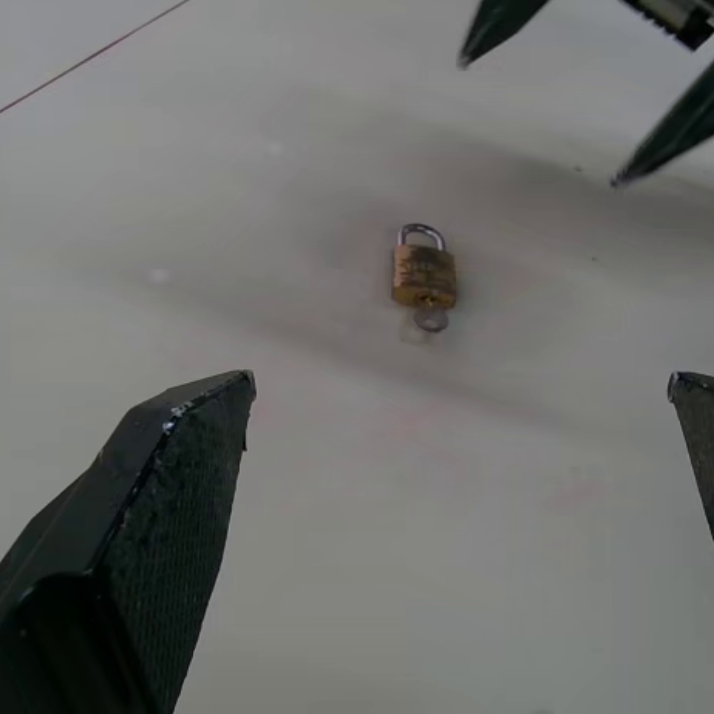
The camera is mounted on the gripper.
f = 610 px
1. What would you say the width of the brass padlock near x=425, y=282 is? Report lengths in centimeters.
approx. 2.3 centimeters
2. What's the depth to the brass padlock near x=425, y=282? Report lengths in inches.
approx. 8.4 inches
